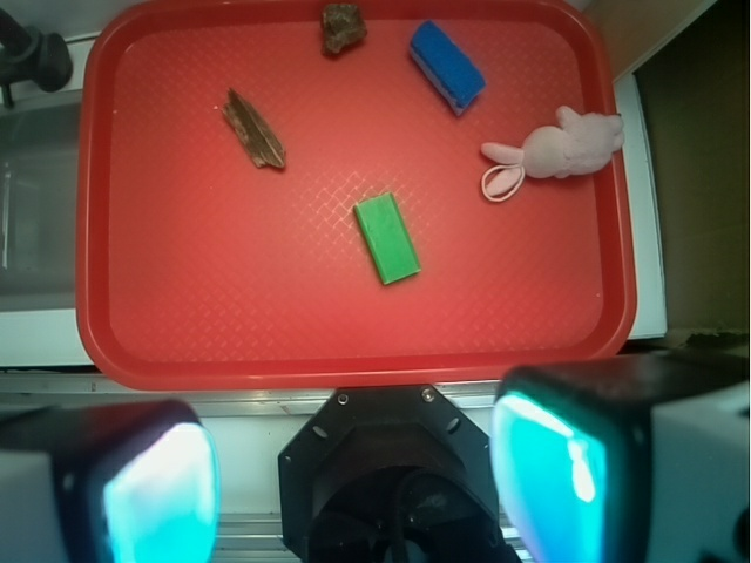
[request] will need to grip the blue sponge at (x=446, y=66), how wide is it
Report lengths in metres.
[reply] 0.032 metres
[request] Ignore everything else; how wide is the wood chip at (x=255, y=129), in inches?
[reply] 0.9 inches
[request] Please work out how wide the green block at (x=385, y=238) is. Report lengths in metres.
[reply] 0.028 metres
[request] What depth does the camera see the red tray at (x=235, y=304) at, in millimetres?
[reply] 273 millimetres
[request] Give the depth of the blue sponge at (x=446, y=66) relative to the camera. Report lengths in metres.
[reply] 0.271 metres
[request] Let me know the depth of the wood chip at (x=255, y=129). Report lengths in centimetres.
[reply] 27.5 centimetres
